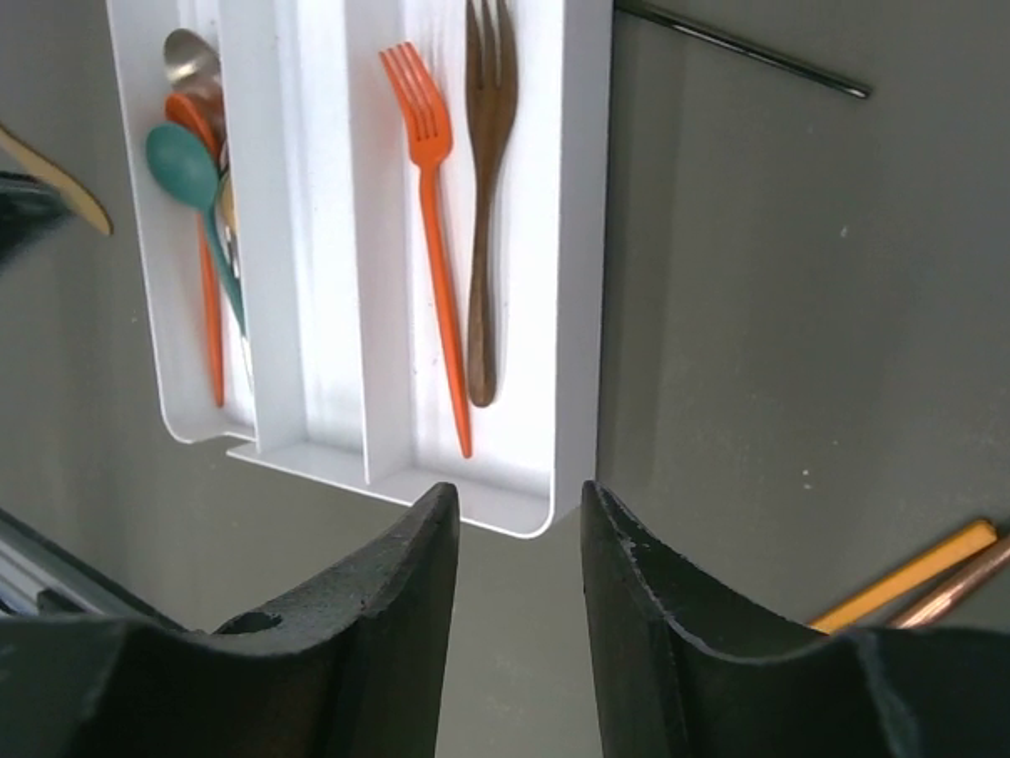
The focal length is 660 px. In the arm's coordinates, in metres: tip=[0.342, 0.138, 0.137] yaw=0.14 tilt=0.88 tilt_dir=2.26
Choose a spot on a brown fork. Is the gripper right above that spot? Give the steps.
Brown fork: at (492, 46)
Where the gripper would land: (691, 418)
Offset right in the image ≈ -0.083 m
Offset up in the image ≈ 0.145 m
Image right, in the arm's axes = (cos(yaw), sin(yaw)) = (cos(0.14), sin(0.14)) = (0.990, 0.140)
Image up, in the arm's axes = (-sin(yaw), cos(yaw)) = (-0.140, 0.990)
Move = offset right × image right + offset up × image up = -0.083 × (0.990, 0.140) + 0.145 × (-0.140, 0.990) = (-0.102, 0.132) m
Goal = tip + move = (0.342, 0.138) + (-0.102, 0.132) = (0.240, 0.270) m
Length of the move = √((-0.102)² + 0.132²) = 0.167 m
Lined up (within 0.02 m)? 0.167 ≥ 0.02, so no
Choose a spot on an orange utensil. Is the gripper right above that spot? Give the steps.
Orange utensil: at (422, 104)
Where the gripper would land: (691, 418)
Offset right in the image ≈ -0.117 m
Offset up in the image ≈ 0.127 m
Image right, in the arm's axes = (cos(yaw), sin(yaw)) = (cos(0.14), sin(0.14)) = (0.990, 0.140)
Image up, in the arm's axes = (-sin(yaw), cos(yaw)) = (-0.140, 0.990)
Move = offset right × image right + offset up × image up = -0.117 × (0.990, 0.140) + 0.127 × (-0.140, 0.990) = (-0.134, 0.109) m
Goal = tip + move = (0.342, 0.138) + (-0.134, 0.109) = (0.208, 0.247) m
Length of the move = √((-0.134)² + 0.109²) = 0.173 m
Lined up (within 0.02 m)? 0.173 ≥ 0.02, so no
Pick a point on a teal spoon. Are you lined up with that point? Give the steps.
Teal spoon: at (184, 168)
Where the gripper would land: (691, 418)
Offset right in the image ≈ -0.268 m
Offset up in the image ≈ 0.112 m
Image right, in the arm's axes = (cos(yaw), sin(yaw)) = (cos(0.14), sin(0.14)) = (0.990, 0.140)
Image up, in the arm's axes = (-sin(yaw), cos(yaw)) = (-0.140, 0.990)
Move = offset right × image right + offset up × image up = -0.268 × (0.990, 0.140) + 0.112 × (-0.140, 0.990) = (-0.281, 0.073) m
Goal = tip + move = (0.342, 0.138) + (-0.281, 0.073) = (0.061, 0.211) m
Length of the move = √((-0.281)² + 0.073²) = 0.290 m
Lined up (within 0.02 m)? 0.290 ≥ 0.02, so no
